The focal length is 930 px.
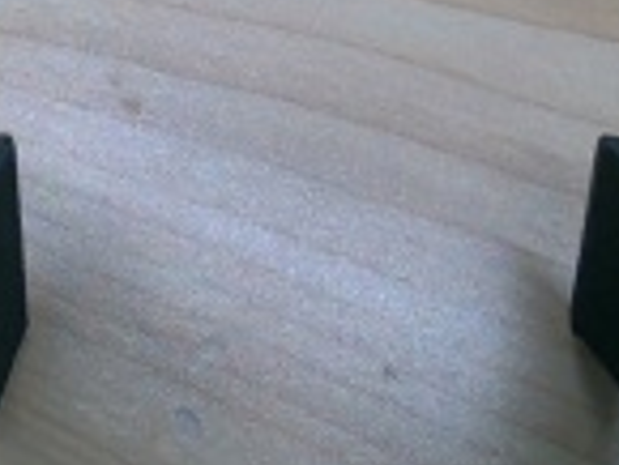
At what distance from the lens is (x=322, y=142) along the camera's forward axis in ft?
0.383

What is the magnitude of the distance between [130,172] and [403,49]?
4.0cm

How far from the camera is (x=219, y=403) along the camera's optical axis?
0.335 feet

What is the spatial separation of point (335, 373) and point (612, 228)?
0.034 metres

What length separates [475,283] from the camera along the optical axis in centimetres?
11.0

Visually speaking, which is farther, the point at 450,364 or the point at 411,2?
the point at 411,2

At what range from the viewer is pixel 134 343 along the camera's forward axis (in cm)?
10.4

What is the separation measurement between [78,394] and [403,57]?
6.0cm

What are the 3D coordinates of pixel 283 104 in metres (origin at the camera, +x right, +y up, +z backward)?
(-0.004, 0.016, -0.118)

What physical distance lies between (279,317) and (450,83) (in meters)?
0.039

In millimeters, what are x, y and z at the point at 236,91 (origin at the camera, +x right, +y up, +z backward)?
(-10, 18, -119)

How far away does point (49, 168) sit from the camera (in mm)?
112

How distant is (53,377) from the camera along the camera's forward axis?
101 millimetres

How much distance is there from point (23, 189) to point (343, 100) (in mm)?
42

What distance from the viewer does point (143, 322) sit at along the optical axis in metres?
0.105

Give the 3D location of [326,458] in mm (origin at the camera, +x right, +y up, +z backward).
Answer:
(1, -24, -101)

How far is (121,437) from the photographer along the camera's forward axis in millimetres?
100

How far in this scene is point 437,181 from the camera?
0.116 m
